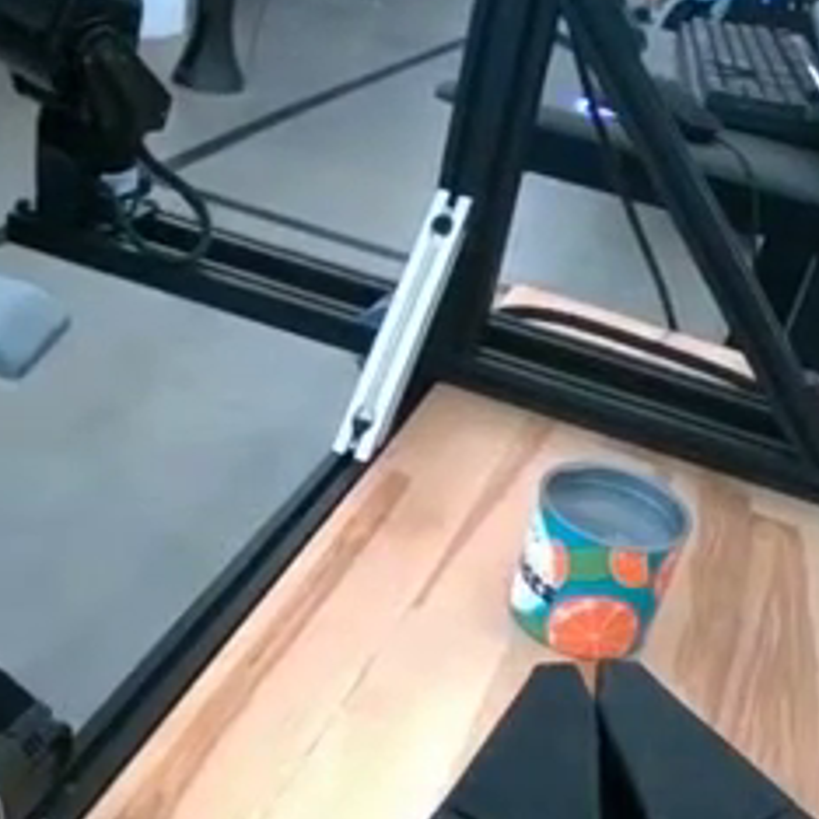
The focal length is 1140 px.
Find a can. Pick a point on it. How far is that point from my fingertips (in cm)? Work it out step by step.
Where the fingertips would meet: pixel (564, 721), depth ≈ 10.9 cm
Can: pixel (610, 523), depth ≈ 46.4 cm
Ahead = object depth - fingertip depth = 46.4 - 10.9 = 35.5 cm
Right of the fingertips ≈ 5.3 cm
Down from the fingertips ≈ -2.0 cm
Straight-line distance = sqrt(ahead^2 + right^2 + down^2) = sqrt(35.5^2 + 5.3^2 + (-2.0)^2) = 35.9 cm
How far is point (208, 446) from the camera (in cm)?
208.3
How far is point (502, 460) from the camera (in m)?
0.601
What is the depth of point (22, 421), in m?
2.037
